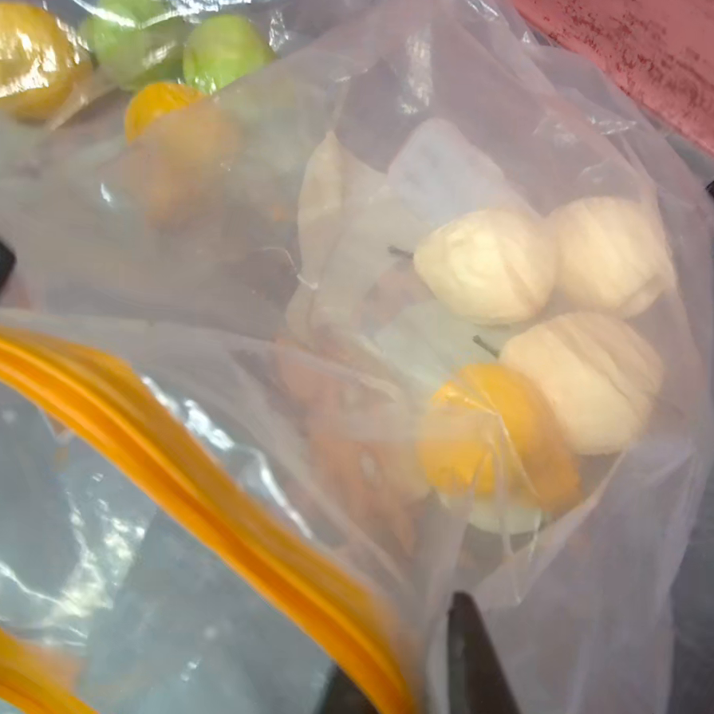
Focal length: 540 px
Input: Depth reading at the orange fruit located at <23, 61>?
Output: 35.4 cm from the camera.
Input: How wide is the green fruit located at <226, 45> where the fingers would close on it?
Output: It's about 5.7 cm across.
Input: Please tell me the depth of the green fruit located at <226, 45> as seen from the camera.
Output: That's 37.3 cm.
